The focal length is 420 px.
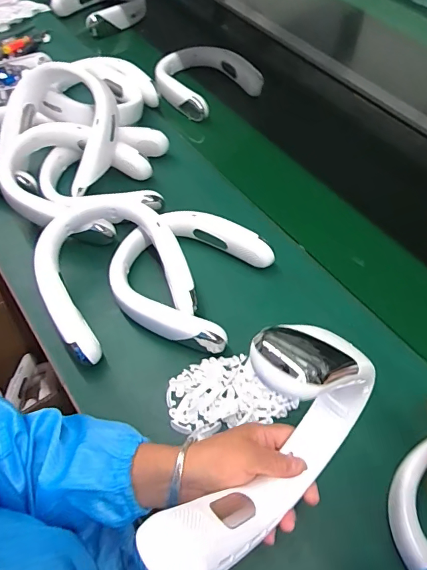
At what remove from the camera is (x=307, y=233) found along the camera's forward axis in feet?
2.260

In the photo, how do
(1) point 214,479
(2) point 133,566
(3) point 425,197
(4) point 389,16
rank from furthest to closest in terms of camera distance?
(3) point 425,197 > (4) point 389,16 > (2) point 133,566 > (1) point 214,479

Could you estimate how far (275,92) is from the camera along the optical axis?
5.904ft

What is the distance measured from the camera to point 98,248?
25.28 inches

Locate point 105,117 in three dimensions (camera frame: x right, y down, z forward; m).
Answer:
(-0.167, -0.260, 0.653)

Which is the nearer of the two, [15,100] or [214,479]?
[214,479]

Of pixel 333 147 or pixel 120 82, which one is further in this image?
pixel 333 147

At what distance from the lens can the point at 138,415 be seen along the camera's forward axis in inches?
20.79

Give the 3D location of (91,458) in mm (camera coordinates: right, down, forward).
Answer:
(-108, 154, 389)

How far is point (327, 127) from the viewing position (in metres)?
1.836

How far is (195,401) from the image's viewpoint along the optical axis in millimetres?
525

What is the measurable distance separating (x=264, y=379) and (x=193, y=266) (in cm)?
43.6

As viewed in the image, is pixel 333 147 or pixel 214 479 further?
pixel 333 147

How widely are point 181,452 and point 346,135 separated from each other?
1.763m

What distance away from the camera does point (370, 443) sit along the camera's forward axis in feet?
1.783

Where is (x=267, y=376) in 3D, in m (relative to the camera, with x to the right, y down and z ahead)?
(0.031, 0.051, 0.234)

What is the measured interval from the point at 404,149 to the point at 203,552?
5.963 ft

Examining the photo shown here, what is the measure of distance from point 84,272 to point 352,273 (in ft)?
1.353

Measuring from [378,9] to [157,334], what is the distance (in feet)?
5.271

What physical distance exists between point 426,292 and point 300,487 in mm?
388

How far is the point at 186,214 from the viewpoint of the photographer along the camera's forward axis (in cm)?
64.5

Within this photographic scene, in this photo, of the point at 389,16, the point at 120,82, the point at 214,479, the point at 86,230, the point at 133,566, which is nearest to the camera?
the point at 214,479

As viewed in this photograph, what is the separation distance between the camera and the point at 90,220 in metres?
0.599
